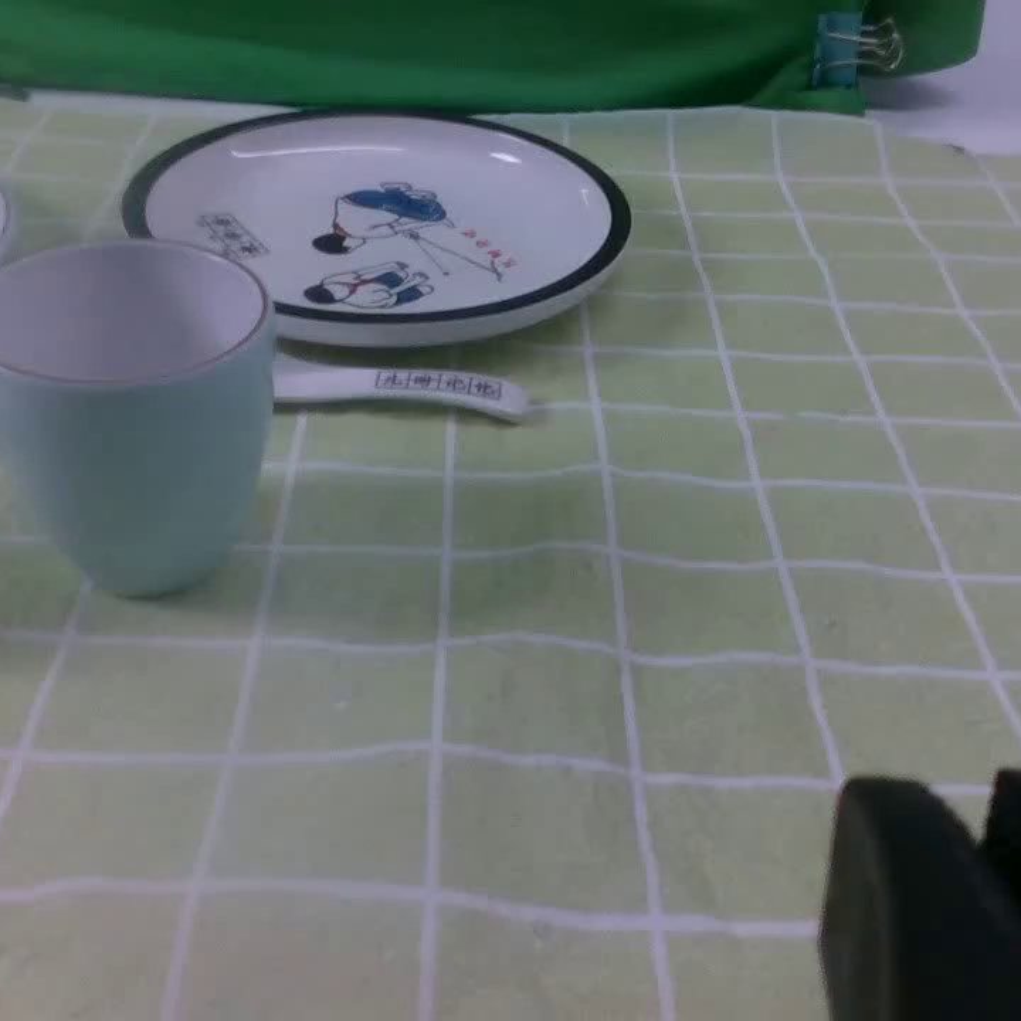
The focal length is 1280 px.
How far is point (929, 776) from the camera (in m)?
0.297
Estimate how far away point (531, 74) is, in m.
0.617
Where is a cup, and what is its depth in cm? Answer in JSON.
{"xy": [119, 413], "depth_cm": 28.4}
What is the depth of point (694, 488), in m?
0.383
